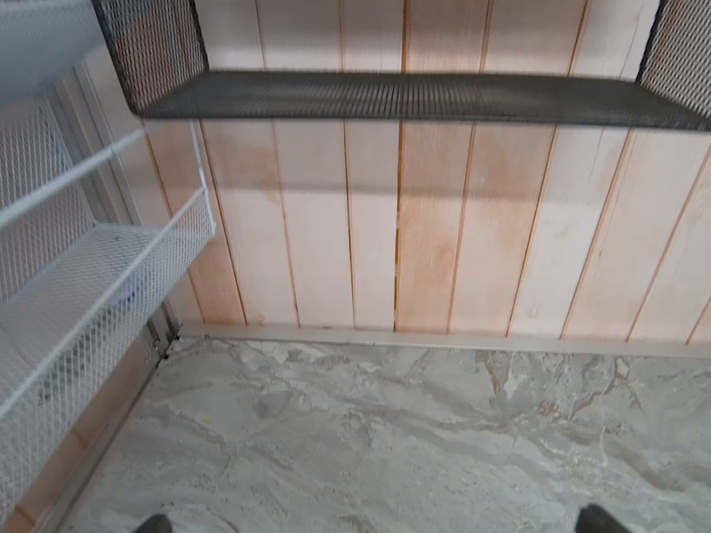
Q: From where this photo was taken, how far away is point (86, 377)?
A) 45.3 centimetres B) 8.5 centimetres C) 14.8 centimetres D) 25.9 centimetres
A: D
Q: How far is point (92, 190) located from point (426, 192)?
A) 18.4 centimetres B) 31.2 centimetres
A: B
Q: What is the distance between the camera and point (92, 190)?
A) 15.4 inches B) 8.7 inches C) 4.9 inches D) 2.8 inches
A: A
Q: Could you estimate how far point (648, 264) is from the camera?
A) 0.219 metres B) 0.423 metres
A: B
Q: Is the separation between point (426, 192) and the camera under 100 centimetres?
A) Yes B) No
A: A
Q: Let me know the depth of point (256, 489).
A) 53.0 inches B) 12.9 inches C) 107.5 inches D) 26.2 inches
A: B
